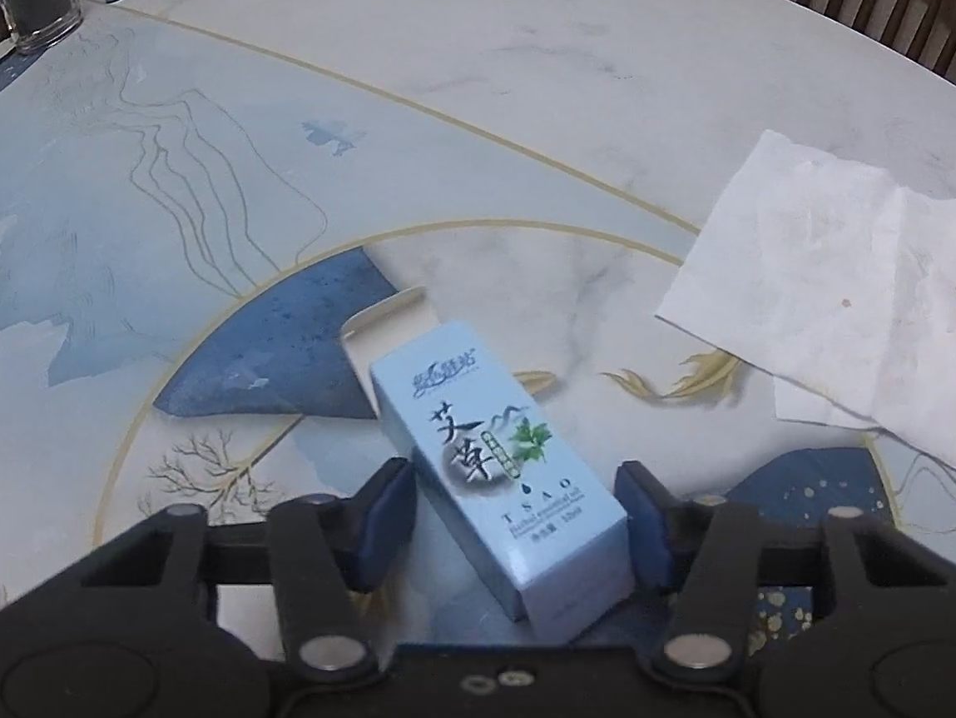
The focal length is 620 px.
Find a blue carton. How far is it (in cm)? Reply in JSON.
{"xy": [532, 517], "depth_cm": 12.4}
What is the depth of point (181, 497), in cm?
16.3
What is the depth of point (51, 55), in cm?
34.1
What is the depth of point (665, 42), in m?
0.337
